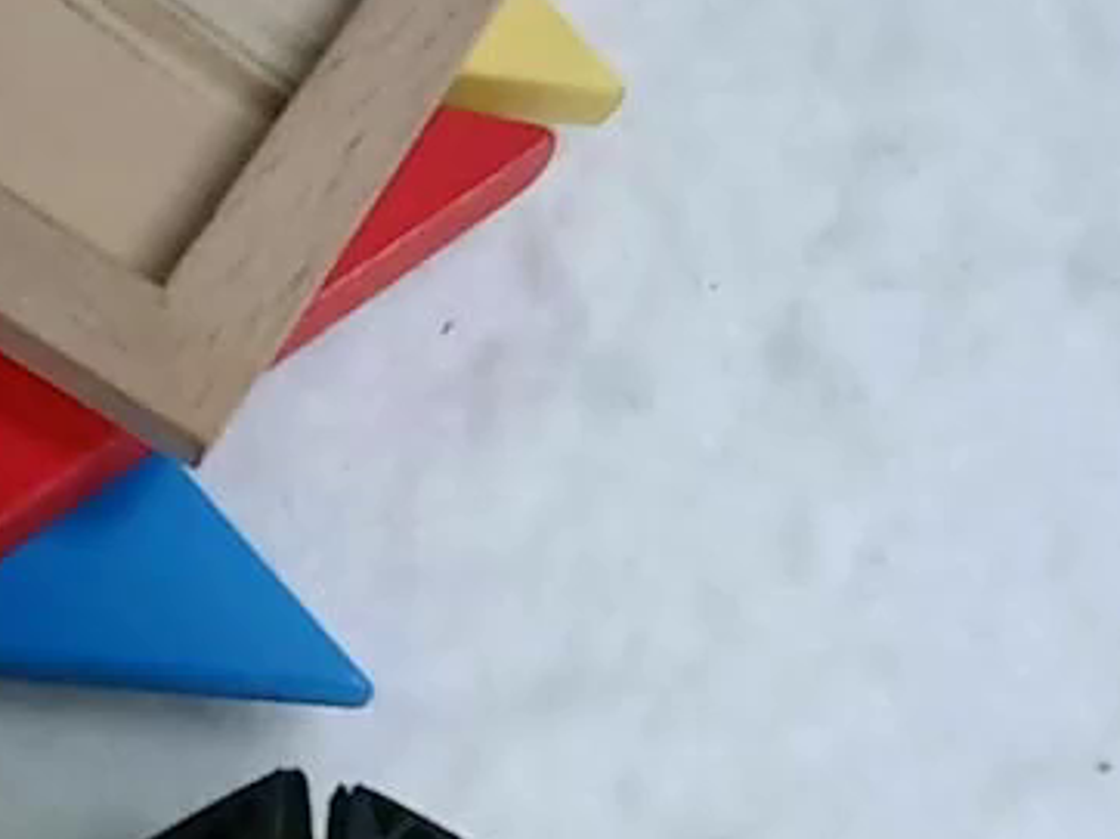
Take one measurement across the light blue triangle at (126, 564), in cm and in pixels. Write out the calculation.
Actual size ≈ 2.0 cm
Opposite edges: (116, 690), (135, 468)
Apparent size = √((135 − 116)² + (690 − 468)²) = 223 px
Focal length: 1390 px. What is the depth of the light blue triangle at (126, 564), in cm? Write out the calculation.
Depth = focal length × actual size ÷ apparent size = 1390 × 2.0 ÷ 223 = 12.5 cm
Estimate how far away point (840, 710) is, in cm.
14.2
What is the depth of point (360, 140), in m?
0.13
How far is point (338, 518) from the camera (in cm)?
13.3
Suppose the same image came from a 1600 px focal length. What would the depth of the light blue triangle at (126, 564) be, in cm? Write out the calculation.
Depth = focal length × actual size ÷ apparent size = 1600 × 2.0 ÷ 223 = 14.3 cm
